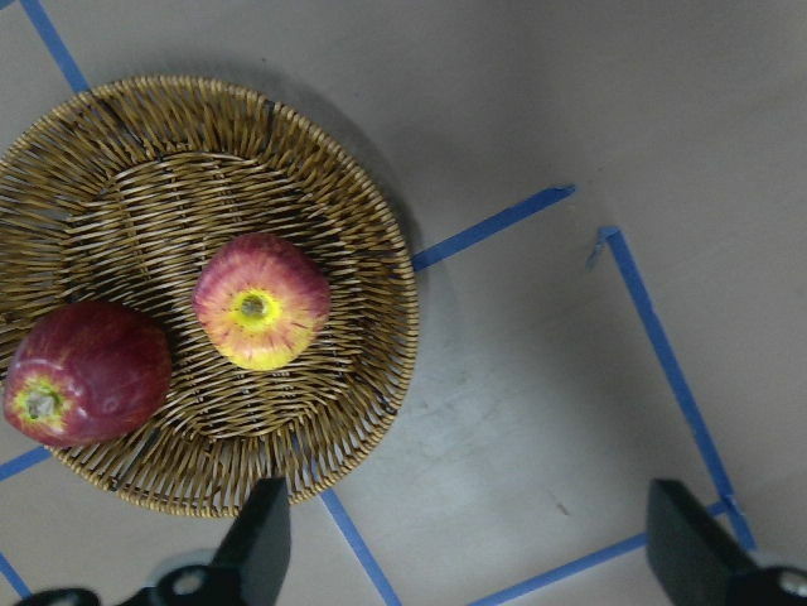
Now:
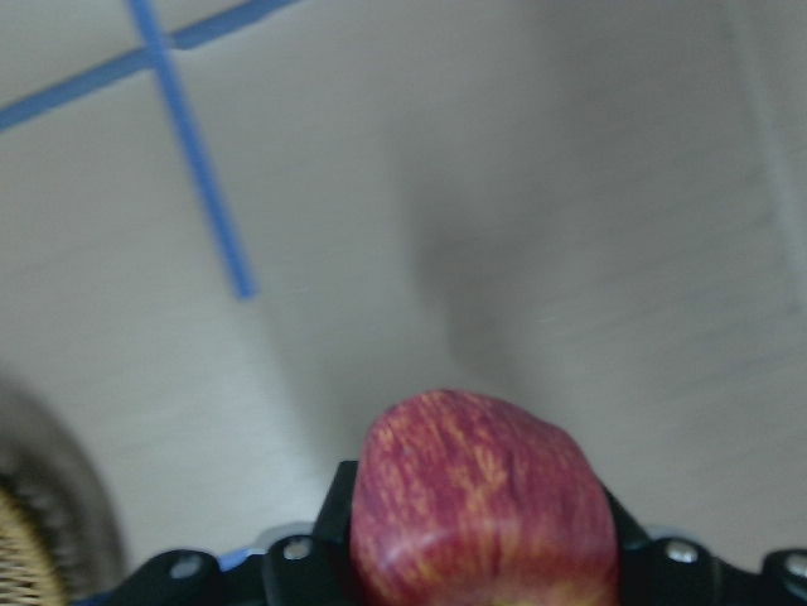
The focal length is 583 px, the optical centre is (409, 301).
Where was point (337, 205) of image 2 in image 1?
out of view
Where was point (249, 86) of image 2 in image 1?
out of view
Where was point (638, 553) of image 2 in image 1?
on the gripper
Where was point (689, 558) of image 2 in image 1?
on the gripper
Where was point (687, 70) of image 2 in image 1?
out of view
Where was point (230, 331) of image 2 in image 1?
out of view
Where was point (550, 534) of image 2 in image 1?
moved
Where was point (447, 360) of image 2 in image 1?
out of view
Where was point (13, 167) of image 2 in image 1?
out of view
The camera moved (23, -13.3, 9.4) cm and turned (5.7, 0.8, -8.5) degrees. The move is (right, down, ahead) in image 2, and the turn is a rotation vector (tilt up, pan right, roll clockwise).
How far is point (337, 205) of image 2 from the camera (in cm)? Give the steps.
Same point in image 1: out of view, so can't triangulate
Depth ~ 22.9 cm
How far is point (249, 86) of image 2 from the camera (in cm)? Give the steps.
Same point in image 1: out of view, so can't triangulate
Depth ~ 22.4 cm
